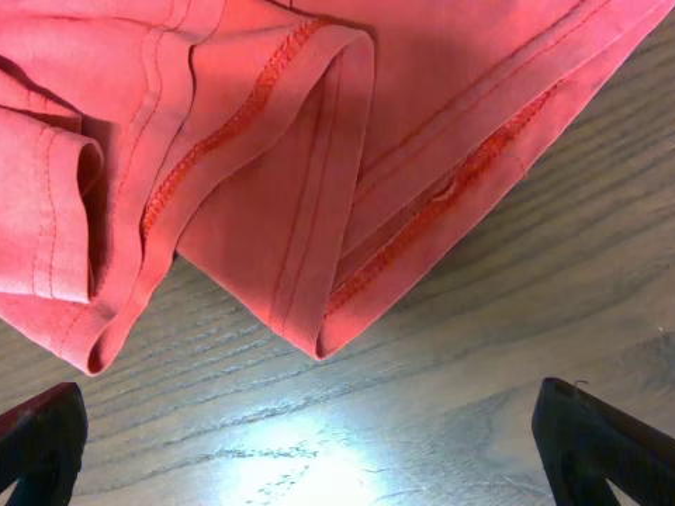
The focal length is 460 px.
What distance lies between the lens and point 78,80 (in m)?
0.167

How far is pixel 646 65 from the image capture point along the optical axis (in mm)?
165

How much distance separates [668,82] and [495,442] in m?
0.139

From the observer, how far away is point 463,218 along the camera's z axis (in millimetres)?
163

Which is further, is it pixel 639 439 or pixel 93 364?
pixel 93 364

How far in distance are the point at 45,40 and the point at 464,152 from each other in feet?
0.538

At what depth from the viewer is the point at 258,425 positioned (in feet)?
0.545

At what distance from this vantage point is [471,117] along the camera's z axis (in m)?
0.163

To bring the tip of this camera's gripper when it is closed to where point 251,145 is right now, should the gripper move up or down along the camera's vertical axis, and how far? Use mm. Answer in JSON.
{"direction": "up", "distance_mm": 73}

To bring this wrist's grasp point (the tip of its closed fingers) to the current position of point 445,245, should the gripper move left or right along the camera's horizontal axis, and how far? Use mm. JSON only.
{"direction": "right", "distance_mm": 44}

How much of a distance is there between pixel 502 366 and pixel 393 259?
5.3 cm

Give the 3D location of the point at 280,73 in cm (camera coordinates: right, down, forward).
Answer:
(-2.1, -6.4, 16.2)

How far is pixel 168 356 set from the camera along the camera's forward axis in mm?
168

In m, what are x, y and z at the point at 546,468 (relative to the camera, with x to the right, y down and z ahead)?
(0.042, 0.044, 0.096)

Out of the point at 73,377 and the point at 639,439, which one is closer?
the point at 639,439

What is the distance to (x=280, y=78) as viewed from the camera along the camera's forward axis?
0.162 metres

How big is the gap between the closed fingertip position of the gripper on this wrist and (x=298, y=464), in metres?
0.083

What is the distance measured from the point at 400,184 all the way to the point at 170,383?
0.112 m

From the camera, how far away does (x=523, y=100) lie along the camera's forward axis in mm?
163

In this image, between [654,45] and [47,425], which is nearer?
[47,425]

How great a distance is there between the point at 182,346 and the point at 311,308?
0.053 m

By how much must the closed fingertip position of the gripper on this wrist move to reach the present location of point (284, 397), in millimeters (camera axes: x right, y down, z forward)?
(-12, 18, 71)

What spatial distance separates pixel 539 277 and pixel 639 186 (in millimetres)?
46

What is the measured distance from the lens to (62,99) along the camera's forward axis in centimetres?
16.8

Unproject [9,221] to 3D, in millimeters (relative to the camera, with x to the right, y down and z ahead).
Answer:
(-119, -11, 156)
